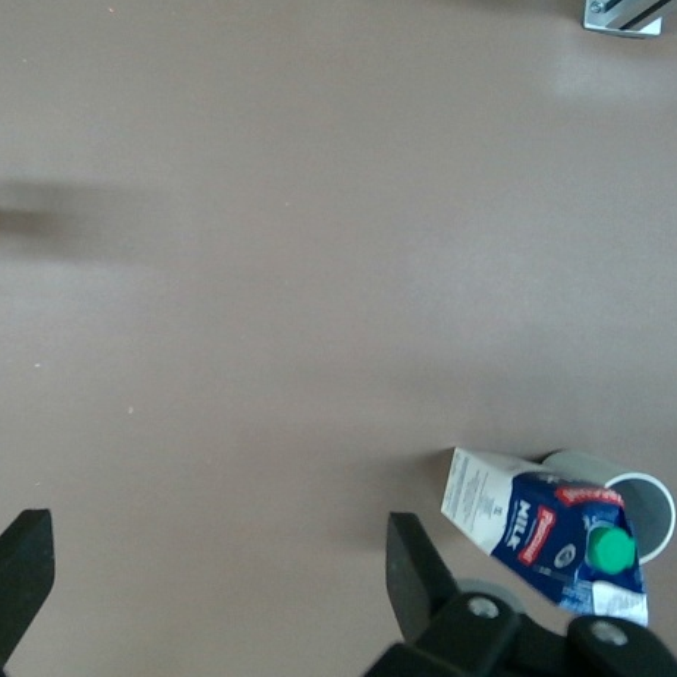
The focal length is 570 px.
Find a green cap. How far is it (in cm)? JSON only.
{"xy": [610, 551], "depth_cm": 40.0}
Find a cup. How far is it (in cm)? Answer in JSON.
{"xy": [649, 501], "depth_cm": 52.9}
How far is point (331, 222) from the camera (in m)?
0.574
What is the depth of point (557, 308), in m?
0.590
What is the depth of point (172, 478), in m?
0.577
